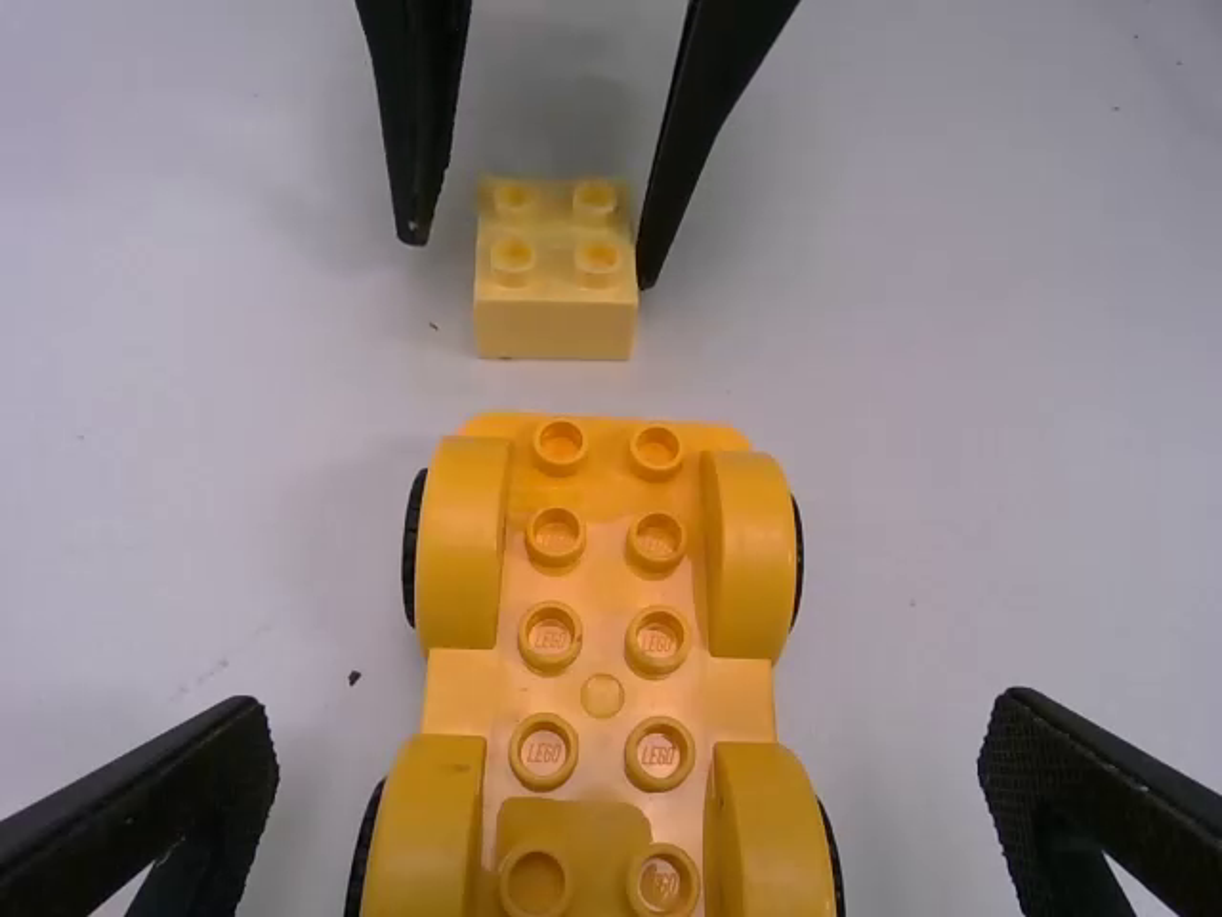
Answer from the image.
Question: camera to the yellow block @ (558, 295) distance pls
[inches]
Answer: Approximately 5.7 inches.

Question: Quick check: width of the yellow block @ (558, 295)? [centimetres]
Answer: Approximately 3.1 centimetres.

